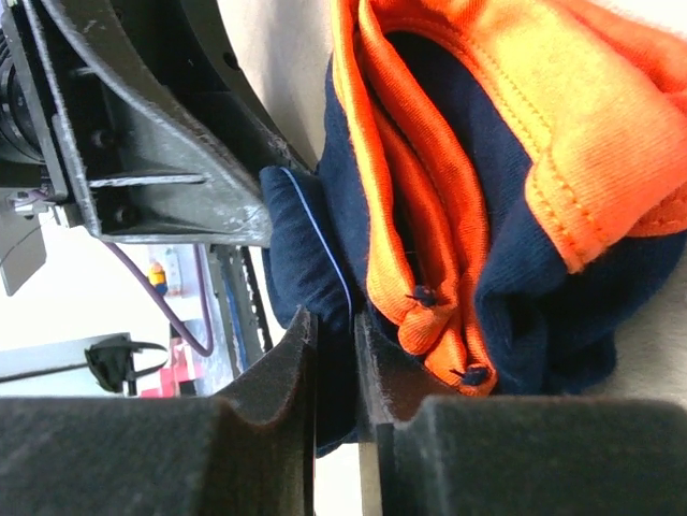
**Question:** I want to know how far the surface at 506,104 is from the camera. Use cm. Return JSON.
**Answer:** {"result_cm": 9}

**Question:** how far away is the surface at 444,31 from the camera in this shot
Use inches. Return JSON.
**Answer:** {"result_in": 4}

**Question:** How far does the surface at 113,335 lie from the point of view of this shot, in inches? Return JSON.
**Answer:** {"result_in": 100}

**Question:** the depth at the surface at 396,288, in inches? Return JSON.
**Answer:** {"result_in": 4}

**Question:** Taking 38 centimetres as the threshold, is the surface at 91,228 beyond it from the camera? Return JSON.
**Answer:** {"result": false}

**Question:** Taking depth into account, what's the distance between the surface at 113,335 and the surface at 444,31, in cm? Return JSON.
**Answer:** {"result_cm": 279}

